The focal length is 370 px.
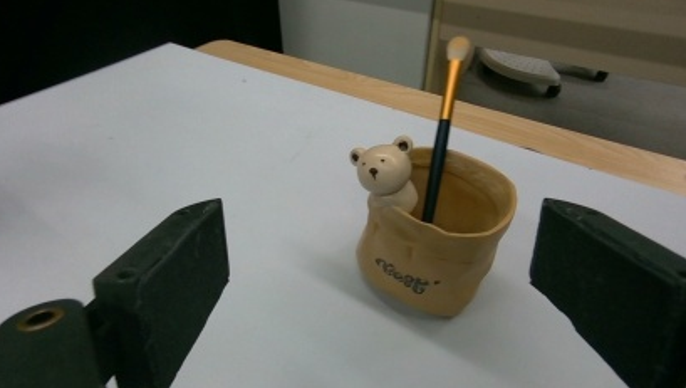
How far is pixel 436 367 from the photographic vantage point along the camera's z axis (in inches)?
7.84

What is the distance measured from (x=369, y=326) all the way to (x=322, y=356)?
0.033m

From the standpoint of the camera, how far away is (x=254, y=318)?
0.224 metres

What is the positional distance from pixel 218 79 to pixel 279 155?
0.657 ft

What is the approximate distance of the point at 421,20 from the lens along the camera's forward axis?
4.356ft

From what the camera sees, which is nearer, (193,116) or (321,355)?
(321,355)

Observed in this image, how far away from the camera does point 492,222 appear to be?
0.207 metres

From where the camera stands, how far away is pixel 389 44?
4.700ft

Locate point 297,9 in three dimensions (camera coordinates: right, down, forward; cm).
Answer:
(-19.0, -77.8, 153.0)

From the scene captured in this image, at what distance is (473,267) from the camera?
0.616ft

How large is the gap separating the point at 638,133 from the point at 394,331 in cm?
165.2

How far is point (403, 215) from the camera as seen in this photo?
0.594ft

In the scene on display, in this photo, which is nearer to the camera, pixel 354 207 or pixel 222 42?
pixel 354 207

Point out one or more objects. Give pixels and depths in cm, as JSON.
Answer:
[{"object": "tan sack-shaped ceramic pot", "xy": [436, 244], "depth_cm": 17.7}]

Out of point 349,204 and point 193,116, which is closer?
point 349,204

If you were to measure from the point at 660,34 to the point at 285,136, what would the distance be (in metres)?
1.208

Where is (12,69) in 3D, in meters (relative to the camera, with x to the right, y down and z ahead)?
(-0.789, -0.297, 0.874)

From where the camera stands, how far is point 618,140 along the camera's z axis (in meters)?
1.363
